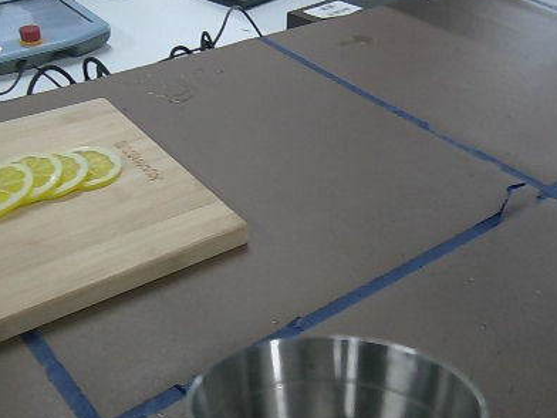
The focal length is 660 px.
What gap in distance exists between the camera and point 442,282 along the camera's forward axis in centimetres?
44.0

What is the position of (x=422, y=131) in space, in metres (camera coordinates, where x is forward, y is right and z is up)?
(0.615, 0.132, 0.071)

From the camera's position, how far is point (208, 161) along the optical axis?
0.559 metres

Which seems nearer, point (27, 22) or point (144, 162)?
point (144, 162)

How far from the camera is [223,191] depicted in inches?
20.60

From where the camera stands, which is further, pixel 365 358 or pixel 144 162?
pixel 144 162

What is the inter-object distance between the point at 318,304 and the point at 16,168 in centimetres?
24.4

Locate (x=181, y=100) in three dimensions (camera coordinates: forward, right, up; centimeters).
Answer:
(65.1, -9.5, 10.5)

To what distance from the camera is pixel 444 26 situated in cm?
84.6

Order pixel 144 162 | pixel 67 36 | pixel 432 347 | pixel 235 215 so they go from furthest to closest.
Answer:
1. pixel 67 36
2. pixel 144 162
3. pixel 235 215
4. pixel 432 347

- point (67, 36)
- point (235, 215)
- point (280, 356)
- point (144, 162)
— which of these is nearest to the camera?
point (280, 356)

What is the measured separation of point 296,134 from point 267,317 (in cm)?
24.1

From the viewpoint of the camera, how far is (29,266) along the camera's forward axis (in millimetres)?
412

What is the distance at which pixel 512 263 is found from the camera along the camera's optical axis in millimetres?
459

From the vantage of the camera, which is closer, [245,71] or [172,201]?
[172,201]

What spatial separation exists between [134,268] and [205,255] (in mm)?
52

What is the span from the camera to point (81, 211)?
1.517 ft

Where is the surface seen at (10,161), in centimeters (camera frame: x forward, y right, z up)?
(49.8, -20.1, 3.6)

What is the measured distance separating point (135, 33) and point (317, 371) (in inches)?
39.80

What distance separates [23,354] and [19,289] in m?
0.042

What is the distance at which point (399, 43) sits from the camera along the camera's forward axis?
79.2 centimetres

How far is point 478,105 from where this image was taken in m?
0.663

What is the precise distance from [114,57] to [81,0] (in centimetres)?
26.9
